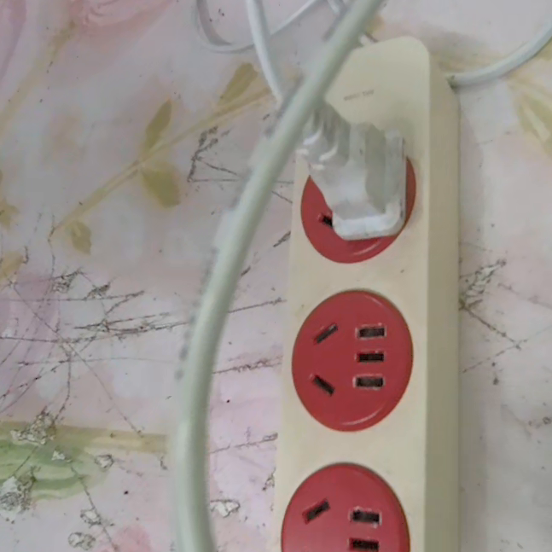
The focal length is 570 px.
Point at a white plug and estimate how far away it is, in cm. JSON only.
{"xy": [352, 154], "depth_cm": 13.9}
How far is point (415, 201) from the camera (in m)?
0.163
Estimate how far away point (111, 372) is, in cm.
24.2
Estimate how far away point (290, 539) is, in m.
0.156
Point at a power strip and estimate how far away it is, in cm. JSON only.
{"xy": [375, 460], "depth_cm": 15.2}
